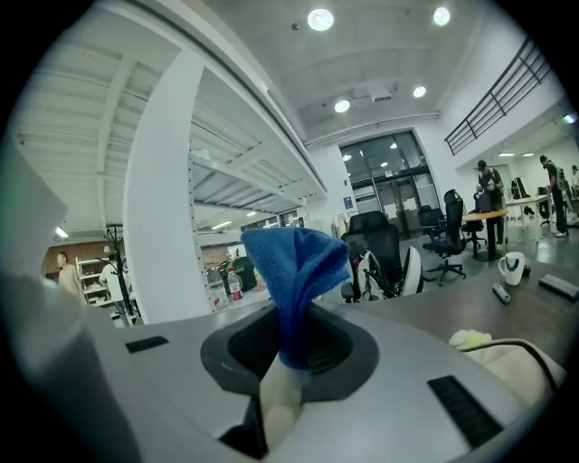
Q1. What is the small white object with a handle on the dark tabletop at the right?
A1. It is a white mug.

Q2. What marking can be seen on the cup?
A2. It has a dark mark on its white side.

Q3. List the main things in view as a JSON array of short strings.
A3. ["blue cloth", "white mug", "office chairs", "tables", "people", "white pillar", "glass doors", "dark railing", "ceiling lights", "shelves"]

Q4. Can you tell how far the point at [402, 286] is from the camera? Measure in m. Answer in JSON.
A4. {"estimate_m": 0.67}

